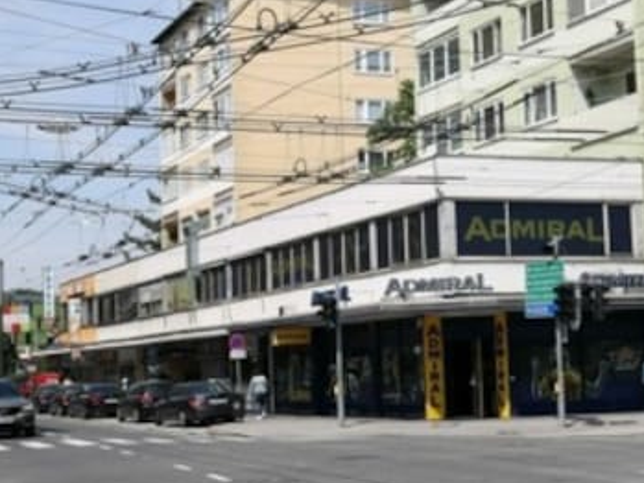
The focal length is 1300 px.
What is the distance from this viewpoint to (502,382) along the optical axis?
123 feet

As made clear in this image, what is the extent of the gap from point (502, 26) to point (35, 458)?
2345 cm

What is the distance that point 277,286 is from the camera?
48.7 metres

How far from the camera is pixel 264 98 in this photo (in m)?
58.7

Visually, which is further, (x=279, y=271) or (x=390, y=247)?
(x=279, y=271)

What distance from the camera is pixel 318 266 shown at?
1769 inches

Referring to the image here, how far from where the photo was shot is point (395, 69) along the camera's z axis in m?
61.9

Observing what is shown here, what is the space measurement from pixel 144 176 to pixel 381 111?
34.5m

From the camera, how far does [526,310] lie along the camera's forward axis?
113 feet

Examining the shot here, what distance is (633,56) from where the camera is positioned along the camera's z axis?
3871 centimetres

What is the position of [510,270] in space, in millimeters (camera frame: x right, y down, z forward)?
(5410, 821, 37175)

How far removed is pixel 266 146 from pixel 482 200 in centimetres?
2417

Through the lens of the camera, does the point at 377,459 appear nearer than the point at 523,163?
Yes

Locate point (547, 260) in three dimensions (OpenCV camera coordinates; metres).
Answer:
(6.36, 0.55, 36.52)

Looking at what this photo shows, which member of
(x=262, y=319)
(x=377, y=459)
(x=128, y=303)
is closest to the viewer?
(x=377, y=459)

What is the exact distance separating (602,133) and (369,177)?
7.36 metres

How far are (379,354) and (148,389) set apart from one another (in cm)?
894

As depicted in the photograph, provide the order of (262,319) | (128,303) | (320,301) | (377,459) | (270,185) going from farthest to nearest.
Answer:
(128,303), (270,185), (262,319), (320,301), (377,459)

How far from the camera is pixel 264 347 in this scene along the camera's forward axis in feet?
166

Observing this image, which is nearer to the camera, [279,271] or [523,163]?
[523,163]

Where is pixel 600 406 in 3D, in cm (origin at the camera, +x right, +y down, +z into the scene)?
(822, 487, 3802)

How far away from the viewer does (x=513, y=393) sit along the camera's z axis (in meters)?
37.6

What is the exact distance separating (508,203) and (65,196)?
46.5 ft
